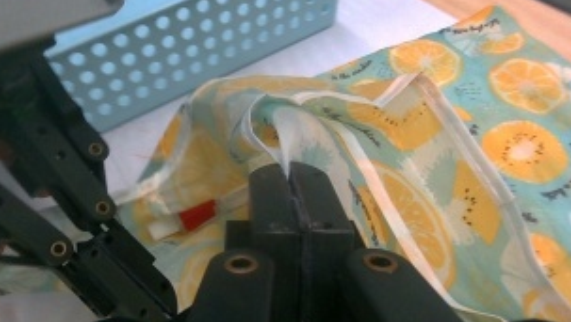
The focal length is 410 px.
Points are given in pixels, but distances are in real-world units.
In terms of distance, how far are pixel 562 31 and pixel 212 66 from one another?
0.299 meters

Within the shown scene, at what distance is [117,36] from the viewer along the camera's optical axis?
0.250 meters

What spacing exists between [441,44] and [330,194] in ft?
0.913

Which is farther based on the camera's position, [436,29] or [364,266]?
[436,29]

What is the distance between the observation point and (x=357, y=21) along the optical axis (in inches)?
14.42

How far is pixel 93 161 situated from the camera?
146mm

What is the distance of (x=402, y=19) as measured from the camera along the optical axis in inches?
14.35

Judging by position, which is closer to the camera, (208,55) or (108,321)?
(108,321)

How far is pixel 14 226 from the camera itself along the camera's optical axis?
0.388ft

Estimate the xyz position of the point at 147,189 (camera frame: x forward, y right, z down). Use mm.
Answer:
(222, -77, 16)

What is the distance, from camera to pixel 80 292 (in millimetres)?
136

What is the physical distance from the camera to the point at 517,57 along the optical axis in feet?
1.055

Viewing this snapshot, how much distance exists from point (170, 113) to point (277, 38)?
0.105 meters

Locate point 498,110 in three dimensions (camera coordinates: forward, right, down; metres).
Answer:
(0.291, 0.142, -0.034)

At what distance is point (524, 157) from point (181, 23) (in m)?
0.234

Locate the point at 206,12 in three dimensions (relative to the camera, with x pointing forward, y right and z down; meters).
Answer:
(0.275, -0.054, -0.100)

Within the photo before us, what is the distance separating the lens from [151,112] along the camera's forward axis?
311 mm

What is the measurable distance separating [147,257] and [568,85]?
11.90 inches

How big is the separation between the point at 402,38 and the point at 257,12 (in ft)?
0.415

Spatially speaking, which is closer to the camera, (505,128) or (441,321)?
(441,321)

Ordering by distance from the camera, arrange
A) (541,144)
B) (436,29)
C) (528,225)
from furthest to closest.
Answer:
(436,29), (541,144), (528,225)

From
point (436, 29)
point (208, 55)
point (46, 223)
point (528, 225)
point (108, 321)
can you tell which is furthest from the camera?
point (436, 29)

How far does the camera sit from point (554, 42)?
0.363m
